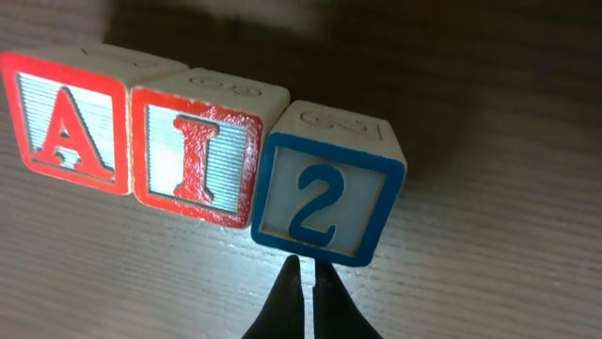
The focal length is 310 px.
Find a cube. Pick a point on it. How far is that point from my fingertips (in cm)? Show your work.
Where the fingertips would meet: at (297, 280), depth ≈ 9.5 cm
Cube: at (333, 161), depth ≈ 6.4 cm
Ahead = object depth - fingertip depth = 6.4 - 9.5 = -3.1 cm
Right of the fingertips ≈ 0.8 cm
Down from the fingertips ≈ -3.6 cm
Distance = sqrt(ahead^2 + right^2 + down^2) = sqrt((-3.1)^2 + 0.8^2 + (-3.6)^2) = 4.8 cm
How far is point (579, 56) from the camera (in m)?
0.075
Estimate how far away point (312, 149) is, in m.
0.063
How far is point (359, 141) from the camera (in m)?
0.067
